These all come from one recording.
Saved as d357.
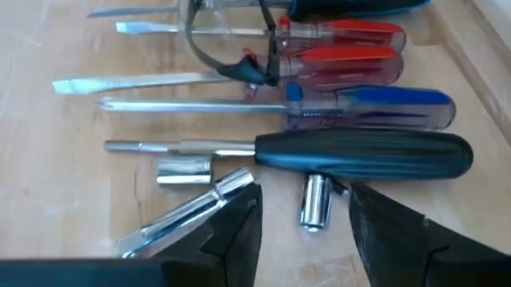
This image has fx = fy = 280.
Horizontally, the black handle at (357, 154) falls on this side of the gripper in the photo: right
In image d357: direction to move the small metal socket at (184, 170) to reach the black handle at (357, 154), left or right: right
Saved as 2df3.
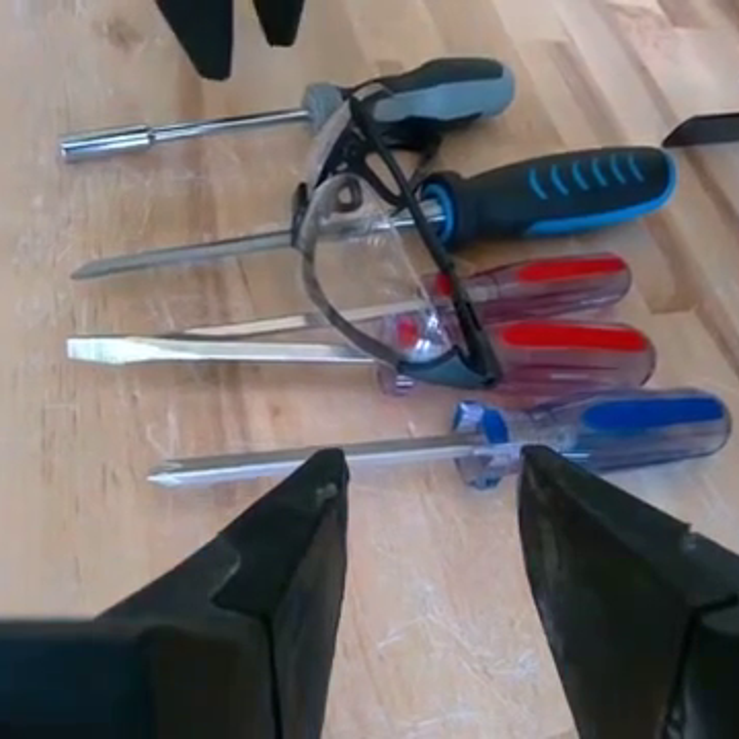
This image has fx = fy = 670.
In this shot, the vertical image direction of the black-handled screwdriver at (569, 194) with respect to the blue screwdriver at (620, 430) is up.
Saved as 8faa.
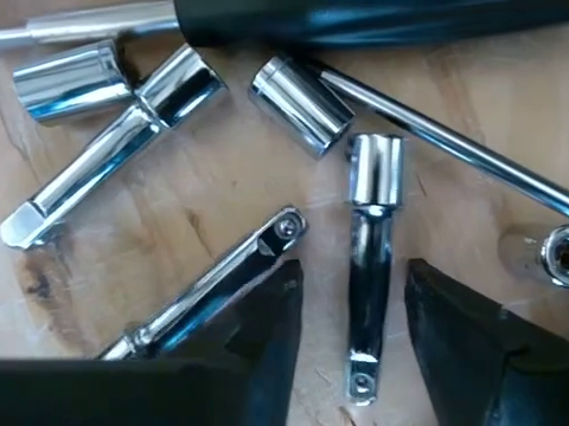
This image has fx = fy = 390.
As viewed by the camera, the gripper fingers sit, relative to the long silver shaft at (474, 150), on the left.
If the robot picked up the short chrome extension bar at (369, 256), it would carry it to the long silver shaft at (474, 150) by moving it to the right in the frame.
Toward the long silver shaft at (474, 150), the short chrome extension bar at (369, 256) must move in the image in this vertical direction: up.
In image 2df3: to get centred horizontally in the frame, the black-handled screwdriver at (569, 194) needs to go left.
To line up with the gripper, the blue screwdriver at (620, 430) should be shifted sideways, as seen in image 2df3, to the left.
